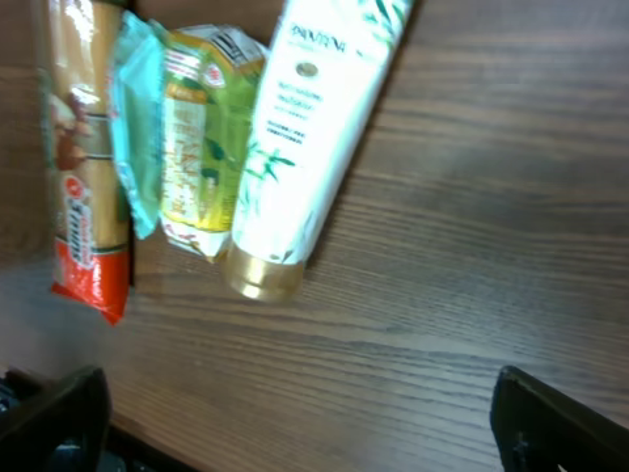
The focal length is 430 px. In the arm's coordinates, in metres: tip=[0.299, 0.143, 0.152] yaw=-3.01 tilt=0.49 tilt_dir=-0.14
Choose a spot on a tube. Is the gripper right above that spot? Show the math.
Tube: pixel (336, 34)
Where the gripper would land: (437, 220)
Error right in the picture: about -0.053 m
Error up in the picture: about 0.094 m
Picture right, in the arm's axes = (cos(yaw), sin(yaw)) = (cos(-3.01), sin(-3.01)) = (-0.991, -0.131)
Picture up, in the arm's axes = (-sin(yaw), cos(yaw)) = (0.131, -0.991)
Move = error right * picture right + error up * picture up = -0.053 * (-0.991, -0.131) + 0.094 * (0.131, -0.991) = (0.065, -0.086) m
Target = tip + move = (0.299, 0.143) + (0.065, -0.086) = (0.364, 0.057) m
Distance to move = sqrt(0.065^2 + (-0.086)^2) = 0.108 m
Lined up (within 0.02 m)? 0.108 >= 0.02, so no
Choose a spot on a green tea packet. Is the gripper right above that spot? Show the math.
Green tea packet: pixel (138, 79)
Where the gripper would land: (437, 220)
Error right in the picture: about -0.174 m
Error up in the picture: about 0.074 m
Picture right, in the arm's axes = (cos(yaw), sin(yaw)) = (cos(-3.01), sin(-3.01)) = (-0.991, -0.131)
Picture up, in the arm's axes = (-sin(yaw), cos(yaw)) = (0.131, -0.991)
Move = error right * picture right + error up * picture up = -0.174 * (-0.991, -0.131) + 0.074 * (0.131, -0.991) = (0.182, -0.051) m
Target = tip + move = (0.299, 0.143) + (0.182, -0.051) = (0.481, 0.092) m
Distance to move = sqrt(0.182^2 + (-0.051)^2) = 0.189 m
Lined up (within 0.02 m)? 0.189 >= 0.02, so no
